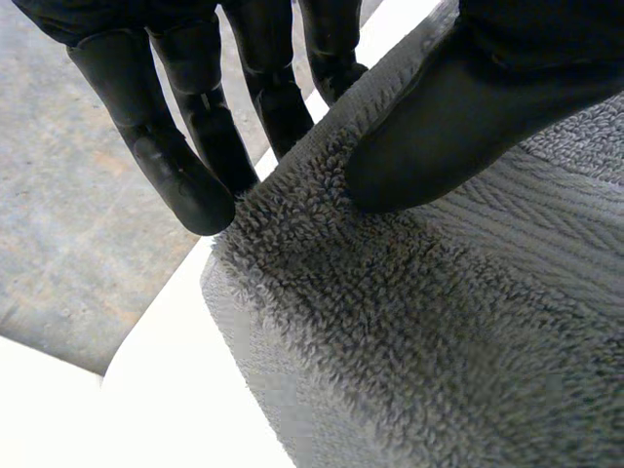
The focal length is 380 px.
**What distance separates point column 120, row 270 from the camera? In centimetres, please.**
51.4 cm

**Depth comparison between point column 97, row 220 and point column 365, row 26: which is farther?**
point column 365, row 26

**I want to know how far point column 45, row 364 is from the camera. In centimetres, please.**
47.5 cm

**Give the depth of point column 52, row 82 relative to the camera. In centimetres, please.**
43.7 cm

**Which is nearer to us in this shot, point column 86, row 203 or point column 52, row 417?**
point column 52, row 417

